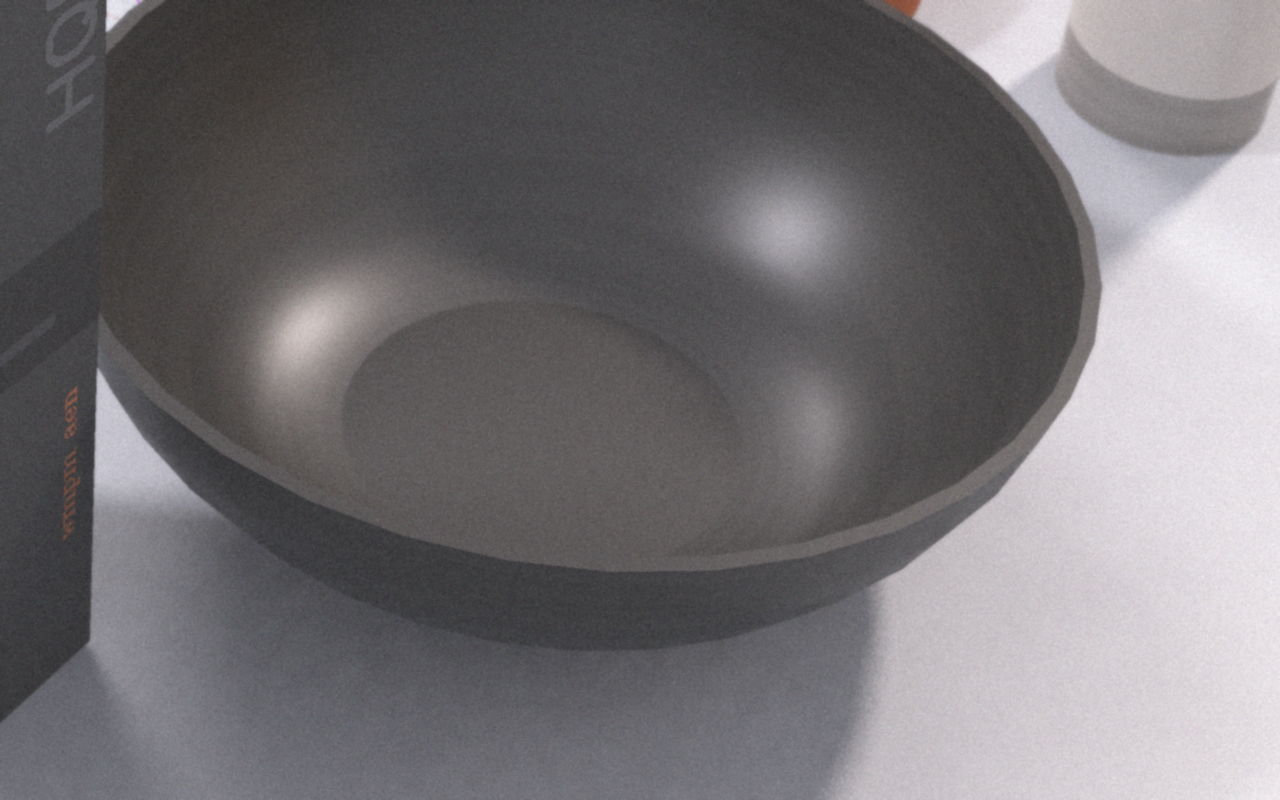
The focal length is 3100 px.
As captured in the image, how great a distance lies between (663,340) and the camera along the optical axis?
582mm

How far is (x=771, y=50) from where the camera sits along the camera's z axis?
0.59 meters

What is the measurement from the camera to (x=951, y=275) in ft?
1.85

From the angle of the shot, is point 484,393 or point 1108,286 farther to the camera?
point 1108,286

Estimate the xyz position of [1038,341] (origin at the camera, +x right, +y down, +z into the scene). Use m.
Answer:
(0.069, -0.010, 0.534)

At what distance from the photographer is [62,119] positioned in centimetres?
42.9

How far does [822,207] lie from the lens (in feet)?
1.93

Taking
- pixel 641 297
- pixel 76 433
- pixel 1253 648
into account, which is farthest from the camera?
pixel 641 297

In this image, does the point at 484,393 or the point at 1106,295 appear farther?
the point at 1106,295

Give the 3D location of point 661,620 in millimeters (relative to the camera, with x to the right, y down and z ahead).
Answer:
(3, 34, 472)

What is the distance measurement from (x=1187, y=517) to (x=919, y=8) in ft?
0.53

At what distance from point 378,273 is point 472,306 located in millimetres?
19

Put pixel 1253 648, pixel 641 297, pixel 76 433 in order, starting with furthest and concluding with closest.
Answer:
pixel 641 297, pixel 1253 648, pixel 76 433

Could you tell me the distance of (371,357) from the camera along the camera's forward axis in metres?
0.57

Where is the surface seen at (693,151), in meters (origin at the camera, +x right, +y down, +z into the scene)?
(0.010, -0.048, 0.596)

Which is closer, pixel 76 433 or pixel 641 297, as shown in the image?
pixel 76 433

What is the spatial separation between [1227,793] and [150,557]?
18.6 centimetres

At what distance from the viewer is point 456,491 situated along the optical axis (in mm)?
543

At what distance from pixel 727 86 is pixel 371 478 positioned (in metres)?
0.11

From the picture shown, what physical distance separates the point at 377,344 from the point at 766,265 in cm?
7.6

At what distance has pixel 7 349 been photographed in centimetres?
44.4

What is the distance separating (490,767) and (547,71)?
0.510 ft

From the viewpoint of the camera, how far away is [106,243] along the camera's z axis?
0.53m
